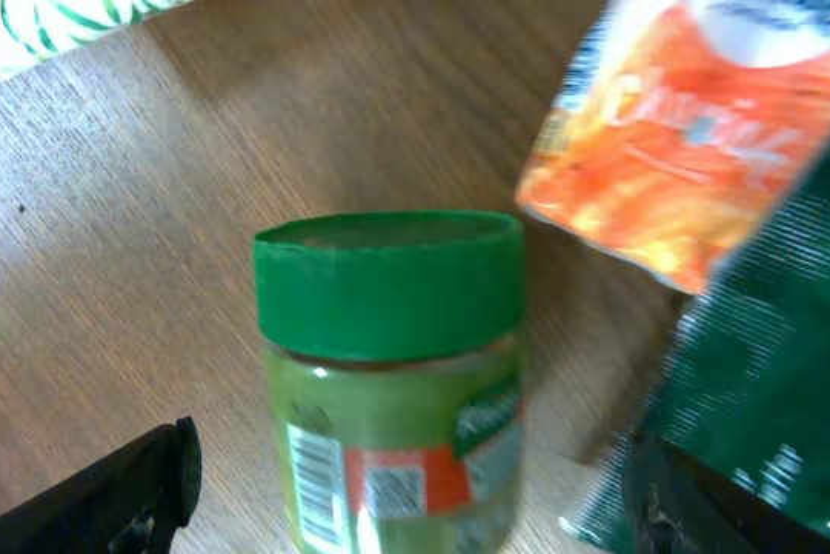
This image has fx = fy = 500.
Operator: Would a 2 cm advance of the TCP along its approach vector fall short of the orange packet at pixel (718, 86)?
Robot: yes
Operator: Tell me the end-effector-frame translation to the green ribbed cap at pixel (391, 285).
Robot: left: 0.1 cm, up: 2.9 cm and forward: 1.5 cm
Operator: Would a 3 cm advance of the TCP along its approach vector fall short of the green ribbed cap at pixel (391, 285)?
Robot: no
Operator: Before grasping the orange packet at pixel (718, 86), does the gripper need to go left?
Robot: no
